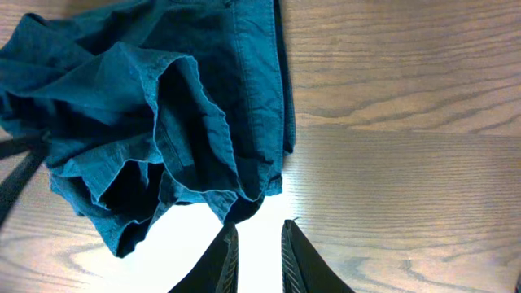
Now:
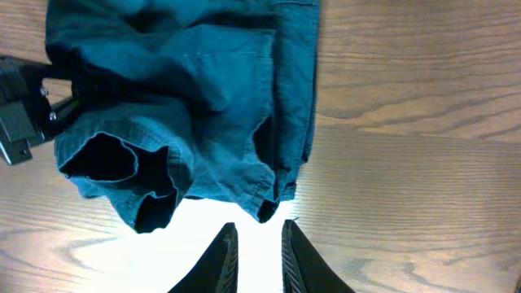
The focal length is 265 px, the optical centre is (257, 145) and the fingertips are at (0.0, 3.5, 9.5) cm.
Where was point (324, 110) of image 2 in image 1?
[313, 109]
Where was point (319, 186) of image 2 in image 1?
[312, 186]
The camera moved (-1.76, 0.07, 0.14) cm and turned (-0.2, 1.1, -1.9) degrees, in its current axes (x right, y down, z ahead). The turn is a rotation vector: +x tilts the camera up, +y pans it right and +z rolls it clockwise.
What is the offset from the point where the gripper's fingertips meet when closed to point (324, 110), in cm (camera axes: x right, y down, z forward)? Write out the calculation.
Same point in image 1: (313, 109)
Lens distortion: small
Corrected for the turn = (313, 109) rotated by (0.2, -1.1, 1.9) degrees = (309, 110)
Parallax in x = 309 - 324 = -15 px
Pixels from centre = 309 - 257 = 52 px
Depth = (focal length * move right - pixels from centre * move ahead) / parallax = (265 * (-1.76) - 52 * 0.14) / (-15) = (-466.4 - 7.28) / (-15) = -473.68 / (-15) = 31.6 cm
Right of the camera = (x - centre x) * depth / focal length = (324 - 257) * 31.6 / 265 = 8.0 cm
Down from the camera = (y - centre y) * depth / focal length = (110 - 145) * 31.6 / 265 = -4.2 cm
From the fingertips = (right, down, depth) - fingertips = (8.0, -4.2, 31.6) - (0.0, 3.5, 9.5) = (8.0, -7.7, 22.1) cm
Between the fingers? no
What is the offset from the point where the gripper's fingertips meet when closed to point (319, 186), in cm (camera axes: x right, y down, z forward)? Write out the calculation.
Same point in image 1: (312, 186)
Lens distortion: small
Corrected for the turn = (312, 186) rotated by (0.2, -1.1, 1.9) degrees = (305, 187)
Parallax in x = 305 - 319 = -14 px
Pixels from centre = 305 - 257 = 48 px
Depth = (focal length * move right - pixels from centre * move ahead) / parallax = (265 * (-1.76) - 48 * 0.14) / (-14) = (-466.4 - 6.72) / (-14) = -473.12 / (-14) = 33.8 cm
Right of the camera = (x - centre x) * depth / focal length = (319 - 257) * 33.8 / 265 = 7.9 cm
Down from the camera = (y - centre y) * depth / focal length = (186 - 145) * 33.8 / 265 = 5.2 cm
From the fingertips = (right, down, depth) - fingertips = (7.9, 5.2, 33.8) - (0.0, 3.5, 9.5) = (7.9, 1.7, 24.3) cm
Between the fingers? no
